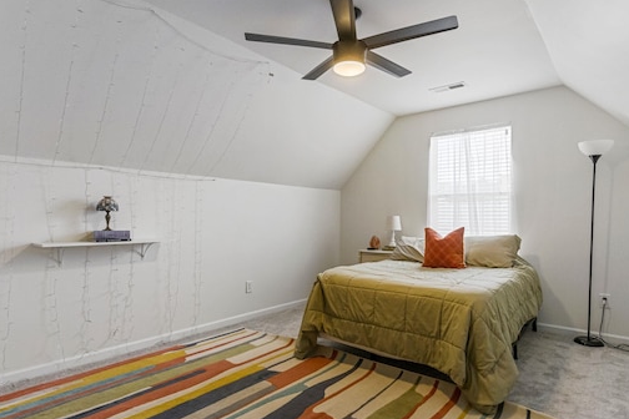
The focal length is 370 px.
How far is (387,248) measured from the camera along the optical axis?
457cm

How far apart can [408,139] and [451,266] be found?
192cm

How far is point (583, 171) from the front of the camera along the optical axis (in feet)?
11.4

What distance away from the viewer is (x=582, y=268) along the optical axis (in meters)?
3.45

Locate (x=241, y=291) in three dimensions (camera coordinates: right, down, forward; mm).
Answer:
(-802, 907, 4071)

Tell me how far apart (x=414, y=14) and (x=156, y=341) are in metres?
3.35

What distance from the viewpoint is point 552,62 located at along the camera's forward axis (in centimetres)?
307

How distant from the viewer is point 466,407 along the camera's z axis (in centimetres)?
212

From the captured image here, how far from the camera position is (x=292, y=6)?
90.8 inches

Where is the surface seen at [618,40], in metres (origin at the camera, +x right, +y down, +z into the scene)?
(1.61, -0.89, 1.92)

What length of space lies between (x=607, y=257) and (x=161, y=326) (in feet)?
13.6

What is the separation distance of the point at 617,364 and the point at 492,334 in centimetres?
148

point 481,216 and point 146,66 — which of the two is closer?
point 146,66

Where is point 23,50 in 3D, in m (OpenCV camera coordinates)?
(-1.65, -0.90, 2.16)

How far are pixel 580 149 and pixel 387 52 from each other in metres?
1.91

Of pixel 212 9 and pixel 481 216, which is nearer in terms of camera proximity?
pixel 212 9

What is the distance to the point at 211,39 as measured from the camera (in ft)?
8.78

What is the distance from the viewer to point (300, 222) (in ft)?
15.8

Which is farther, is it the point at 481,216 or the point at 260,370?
the point at 481,216

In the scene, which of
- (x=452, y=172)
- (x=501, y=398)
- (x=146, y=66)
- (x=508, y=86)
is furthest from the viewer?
(x=452, y=172)

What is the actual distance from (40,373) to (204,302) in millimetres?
1369

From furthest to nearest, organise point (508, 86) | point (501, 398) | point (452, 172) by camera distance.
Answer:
1. point (452, 172)
2. point (508, 86)
3. point (501, 398)

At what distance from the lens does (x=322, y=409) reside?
2118 millimetres
